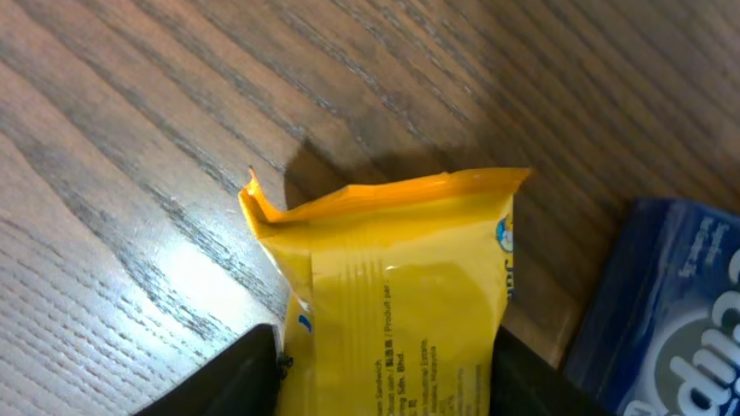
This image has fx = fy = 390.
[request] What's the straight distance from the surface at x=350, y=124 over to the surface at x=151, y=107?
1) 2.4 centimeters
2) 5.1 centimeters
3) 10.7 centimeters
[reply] 2
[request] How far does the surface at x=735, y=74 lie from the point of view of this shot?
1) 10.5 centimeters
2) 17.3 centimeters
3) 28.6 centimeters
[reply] 1
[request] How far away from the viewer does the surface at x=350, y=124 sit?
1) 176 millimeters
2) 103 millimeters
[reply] 2
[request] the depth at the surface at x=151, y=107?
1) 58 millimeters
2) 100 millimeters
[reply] 2
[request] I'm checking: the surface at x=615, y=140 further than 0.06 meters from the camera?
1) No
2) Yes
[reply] 2
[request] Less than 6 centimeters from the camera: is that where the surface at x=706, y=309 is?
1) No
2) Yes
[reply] 1
